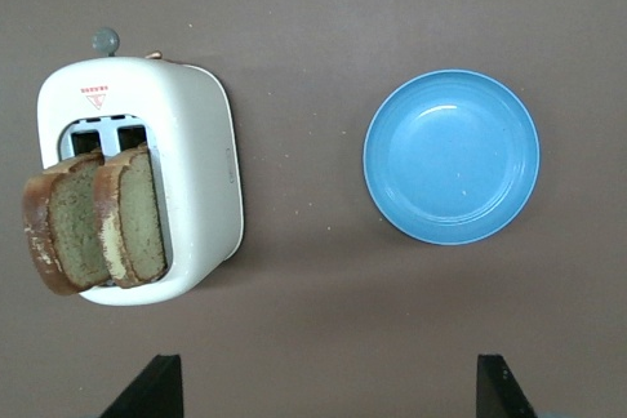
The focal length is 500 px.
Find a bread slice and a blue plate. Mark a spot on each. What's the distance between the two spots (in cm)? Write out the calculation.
Bread slice: pixel (58, 216), depth ≈ 37.6 cm
Blue plate: pixel (452, 143), depth ≈ 57.8 cm
Difference in the image plane ≈ 34.0 cm
Depth difference = 57.8 - 37.6 = 20.2 cm
Straight-line distance = sqrt(difference in the image plane^2 + depth difference^2) = sqrt(34.0^2 + 20.2^2) = 39.5 cm
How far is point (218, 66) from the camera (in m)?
0.581
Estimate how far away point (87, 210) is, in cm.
41.4
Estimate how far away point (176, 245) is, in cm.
44.0
